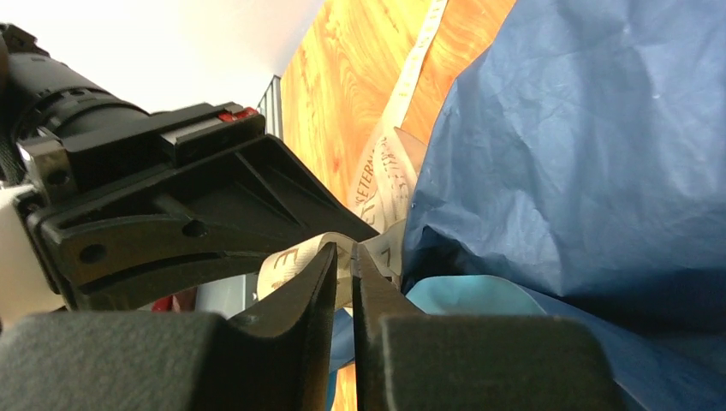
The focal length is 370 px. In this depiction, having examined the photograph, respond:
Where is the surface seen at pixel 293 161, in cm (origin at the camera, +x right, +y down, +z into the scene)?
(-3.3, -2.1, 18.6)

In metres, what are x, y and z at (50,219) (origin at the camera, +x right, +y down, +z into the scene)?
(-0.100, 0.005, 0.119)

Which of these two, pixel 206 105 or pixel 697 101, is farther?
pixel 206 105

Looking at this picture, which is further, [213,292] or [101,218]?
[213,292]

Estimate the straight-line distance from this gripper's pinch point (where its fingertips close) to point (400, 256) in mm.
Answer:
32

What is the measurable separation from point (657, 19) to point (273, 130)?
616 millimetres

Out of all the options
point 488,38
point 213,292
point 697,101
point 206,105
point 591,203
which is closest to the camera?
point 697,101

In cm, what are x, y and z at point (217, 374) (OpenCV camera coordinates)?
(-1.6, 1.9, 4.1)

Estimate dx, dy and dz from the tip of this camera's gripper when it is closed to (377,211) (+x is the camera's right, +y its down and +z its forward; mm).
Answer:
(15, -15, 44)

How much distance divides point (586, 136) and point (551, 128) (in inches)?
0.45

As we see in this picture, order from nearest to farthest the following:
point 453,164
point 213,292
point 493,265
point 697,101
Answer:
point 697,101
point 493,265
point 453,164
point 213,292

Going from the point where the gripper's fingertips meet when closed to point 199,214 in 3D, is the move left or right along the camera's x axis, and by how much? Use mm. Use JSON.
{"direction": "left", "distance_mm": 60}

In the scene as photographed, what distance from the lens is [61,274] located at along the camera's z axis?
0.130m

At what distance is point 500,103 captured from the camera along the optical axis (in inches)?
4.54

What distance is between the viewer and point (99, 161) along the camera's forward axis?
0.135 metres

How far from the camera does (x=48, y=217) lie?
0.119m

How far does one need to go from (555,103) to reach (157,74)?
764mm

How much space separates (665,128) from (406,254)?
0.107 meters

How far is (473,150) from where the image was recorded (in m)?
0.129

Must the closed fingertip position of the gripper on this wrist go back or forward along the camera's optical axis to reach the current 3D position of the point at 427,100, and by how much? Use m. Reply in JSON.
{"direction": "forward", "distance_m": 0.155}

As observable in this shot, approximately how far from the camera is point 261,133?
7.45 inches

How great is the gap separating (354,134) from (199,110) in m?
0.237

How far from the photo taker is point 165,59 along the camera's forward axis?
672 mm

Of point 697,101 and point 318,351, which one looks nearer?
point 697,101

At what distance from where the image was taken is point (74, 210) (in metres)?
0.123

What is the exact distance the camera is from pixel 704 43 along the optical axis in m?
0.063

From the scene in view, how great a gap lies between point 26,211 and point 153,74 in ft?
2.209
